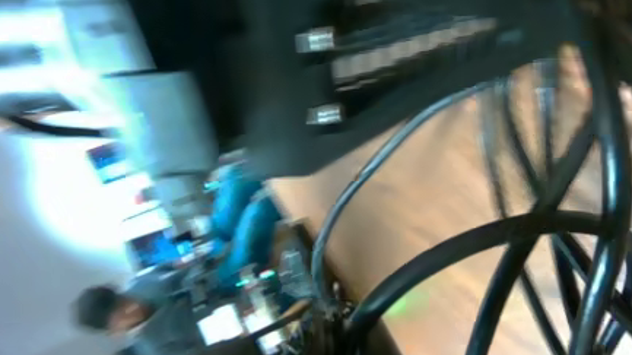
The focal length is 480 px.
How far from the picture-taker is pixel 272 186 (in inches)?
25.88

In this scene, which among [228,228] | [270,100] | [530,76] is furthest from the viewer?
[228,228]

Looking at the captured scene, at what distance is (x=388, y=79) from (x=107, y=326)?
2.224m

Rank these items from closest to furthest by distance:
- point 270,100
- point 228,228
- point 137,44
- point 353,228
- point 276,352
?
point 137,44 → point 270,100 → point 353,228 → point 276,352 → point 228,228

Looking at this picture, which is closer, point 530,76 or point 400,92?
point 400,92

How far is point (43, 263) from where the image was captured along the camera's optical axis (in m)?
3.447

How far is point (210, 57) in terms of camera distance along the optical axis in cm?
9.8

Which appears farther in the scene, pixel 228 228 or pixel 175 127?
pixel 228 228

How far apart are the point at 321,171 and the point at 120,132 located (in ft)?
1.036

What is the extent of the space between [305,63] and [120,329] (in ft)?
7.313

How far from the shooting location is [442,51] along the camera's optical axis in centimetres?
11.1

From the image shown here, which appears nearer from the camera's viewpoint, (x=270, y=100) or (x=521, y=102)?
(x=270, y=100)

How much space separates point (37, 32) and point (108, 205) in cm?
360.0

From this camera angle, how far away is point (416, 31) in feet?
0.353

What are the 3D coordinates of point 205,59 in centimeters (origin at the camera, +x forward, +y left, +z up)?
(9.7, 2.2, 2.4)

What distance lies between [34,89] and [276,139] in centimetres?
6.1

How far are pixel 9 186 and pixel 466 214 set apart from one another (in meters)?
3.815

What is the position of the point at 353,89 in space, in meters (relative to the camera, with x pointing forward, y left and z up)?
(0.114, -0.009, 0.021)

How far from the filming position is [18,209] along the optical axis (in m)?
3.394

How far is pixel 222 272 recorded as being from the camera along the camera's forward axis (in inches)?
77.94

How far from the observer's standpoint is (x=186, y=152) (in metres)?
0.105

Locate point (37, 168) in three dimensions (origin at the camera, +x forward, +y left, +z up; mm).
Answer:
(3394, 1900, 63)

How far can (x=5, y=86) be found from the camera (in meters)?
0.121
